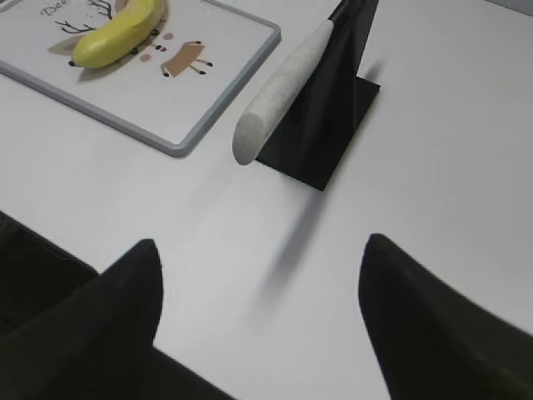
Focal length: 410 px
**Question:** Edge to edge, how wide is the white-handled knife?
**Answer:** 2.1 cm.

**Question:** How far is the white-handled knife from where the picture was taken?
**Answer:** 24.8 cm.

